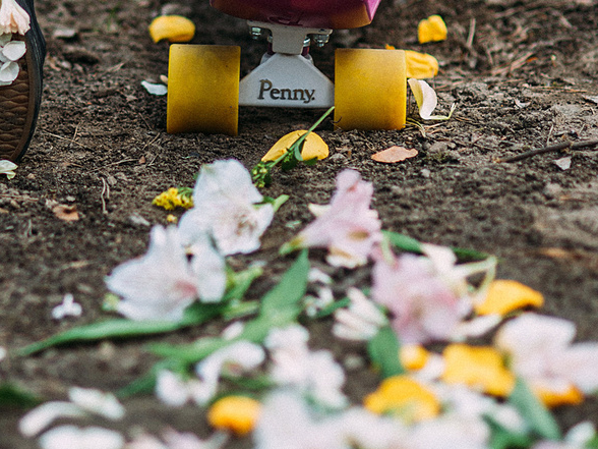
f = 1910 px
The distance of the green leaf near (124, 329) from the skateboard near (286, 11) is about 28.8 cm.
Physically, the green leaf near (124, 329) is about 11.5 cm in length.
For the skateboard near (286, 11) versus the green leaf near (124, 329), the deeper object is the skateboard.
